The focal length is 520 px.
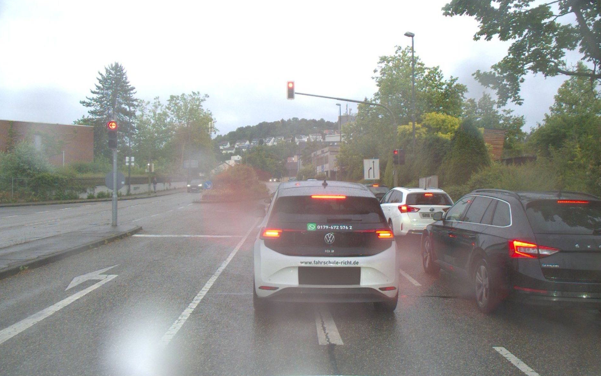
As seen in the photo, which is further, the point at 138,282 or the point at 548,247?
the point at 138,282

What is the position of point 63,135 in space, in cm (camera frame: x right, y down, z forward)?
(-3513, -744, 7670)

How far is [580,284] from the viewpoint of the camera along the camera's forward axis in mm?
5359

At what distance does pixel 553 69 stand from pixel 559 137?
9880mm

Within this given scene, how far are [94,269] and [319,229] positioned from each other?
5218 millimetres

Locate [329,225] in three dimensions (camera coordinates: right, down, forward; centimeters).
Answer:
(33, 41, 582)

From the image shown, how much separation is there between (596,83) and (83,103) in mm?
77114

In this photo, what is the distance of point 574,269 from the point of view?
5.45 meters

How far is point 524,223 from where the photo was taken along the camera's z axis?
18.7ft

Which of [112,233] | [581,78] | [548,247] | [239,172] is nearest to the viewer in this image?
[548,247]

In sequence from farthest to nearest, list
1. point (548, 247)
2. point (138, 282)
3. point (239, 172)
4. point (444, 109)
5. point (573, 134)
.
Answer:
point (444, 109) → point (239, 172) → point (573, 134) → point (138, 282) → point (548, 247)

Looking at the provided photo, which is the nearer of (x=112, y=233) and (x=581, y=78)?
(x=112, y=233)

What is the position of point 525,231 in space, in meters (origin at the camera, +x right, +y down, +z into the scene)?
(2.48, 0.45, 5.70)

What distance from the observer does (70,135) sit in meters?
77.3

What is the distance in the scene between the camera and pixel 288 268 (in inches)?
225

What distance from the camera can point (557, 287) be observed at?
17.9ft

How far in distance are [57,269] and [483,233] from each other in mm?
7094

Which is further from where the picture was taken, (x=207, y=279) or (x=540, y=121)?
(x=540, y=121)

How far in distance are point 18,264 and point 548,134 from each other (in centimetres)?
2181

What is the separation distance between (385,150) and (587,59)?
100 feet

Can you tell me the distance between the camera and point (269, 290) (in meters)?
5.78

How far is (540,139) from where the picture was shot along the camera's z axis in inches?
930

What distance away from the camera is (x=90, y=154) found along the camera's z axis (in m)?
78.7
